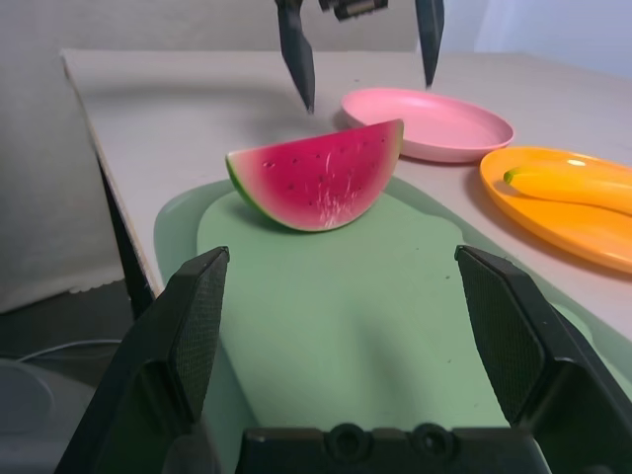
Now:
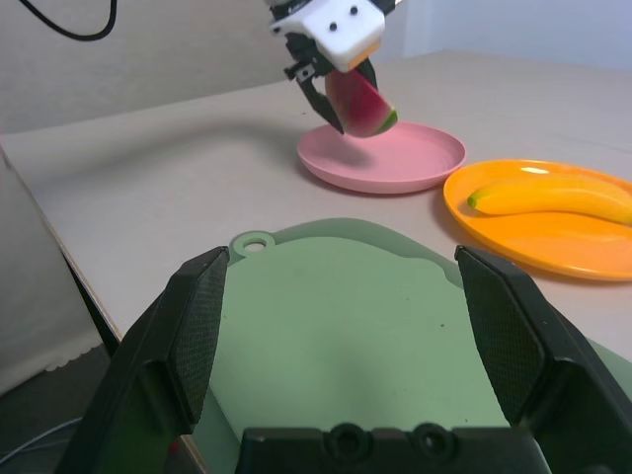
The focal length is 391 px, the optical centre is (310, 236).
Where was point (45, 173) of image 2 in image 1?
[99, 86]
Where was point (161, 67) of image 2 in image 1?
[229, 21]
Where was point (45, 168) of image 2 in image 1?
[100, 82]
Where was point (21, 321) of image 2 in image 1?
[55, 240]
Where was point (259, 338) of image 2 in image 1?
[262, 252]
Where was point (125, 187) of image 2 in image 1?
[169, 109]
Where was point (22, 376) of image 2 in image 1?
[46, 292]
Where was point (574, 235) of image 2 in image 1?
[612, 230]
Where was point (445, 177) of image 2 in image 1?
[485, 152]
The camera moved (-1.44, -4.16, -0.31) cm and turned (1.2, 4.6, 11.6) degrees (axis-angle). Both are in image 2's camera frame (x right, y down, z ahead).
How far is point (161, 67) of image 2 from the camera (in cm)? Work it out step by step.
Match in image 1: (229, 21)
Lens distortion: small
With the camera's turn undone = (229, 21) rotated by (-1.2, -4.6, -11.6) degrees = (155, 50)
Disparity in y = 50 - 67 = -17 px
Pixels from centre = 50 - 236 = -186 px
Depth = (focal length * move down - pixels from centre * move ahead) / disparity = (391 * (-4.16) - (-186) * (-0.31)) / (-17) = (-1626.56 - 57.66) / (-17) = -1684.22 / (-17) = 99.1 cm
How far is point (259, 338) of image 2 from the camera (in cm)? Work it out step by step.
Match in image 1: (262, 252)
Lens distortion: small
With the camera's turn undone = (262, 252) rotated by (-1.2, -4.6, -11.6) degrees = (235, 273)
Disparity in y = 273 - 338 = -65 px
Pixels from centre = 273 - 236 = 37 px
Depth = (focal length * move down - pixels from centre * move ahead) / disparity = (391 * (-4.16) - 37 * (-0.31)) / (-65) = (-1626.56 - (-11.47)) / (-65) = -1615.09 / (-65) = 24.8 cm
